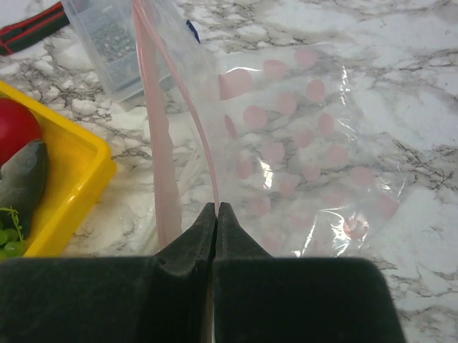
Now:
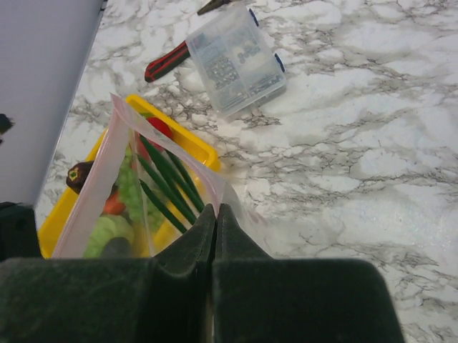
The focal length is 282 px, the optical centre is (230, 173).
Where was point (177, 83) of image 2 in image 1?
[49, 58]
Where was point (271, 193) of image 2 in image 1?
[191, 201]
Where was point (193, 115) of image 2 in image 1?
[75, 101]
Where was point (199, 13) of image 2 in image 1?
out of view
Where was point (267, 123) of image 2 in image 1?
[180, 110]
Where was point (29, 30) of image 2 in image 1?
out of view
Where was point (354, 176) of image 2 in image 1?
[293, 171]
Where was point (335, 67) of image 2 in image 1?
[259, 45]
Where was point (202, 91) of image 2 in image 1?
[88, 69]
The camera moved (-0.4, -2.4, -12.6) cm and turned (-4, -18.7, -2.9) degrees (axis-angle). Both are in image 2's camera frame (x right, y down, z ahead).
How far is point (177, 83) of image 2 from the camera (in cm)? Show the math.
Match in image 1: (49, 58)
Lens distortion: small
With the camera's turn undone = (49, 58) rotated by (4, 18.7, 2.9) degrees = (162, 45)
Shift in y = 45 - 83 = -38 px
Pixels from centre = 45 - 173 = -128 px
Depth = (focal length * move down - pixels from centre * move ahead) / shift = (282 * (-2.4) - (-128) * (-12.6)) / (-38) = (-676.8 - 1612.8) / (-38) = -2289.6 / (-38) = 60.3 cm
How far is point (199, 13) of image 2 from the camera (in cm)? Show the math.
Match in image 1: out of view, so can't triangulate
Depth ≈ 61.6 cm
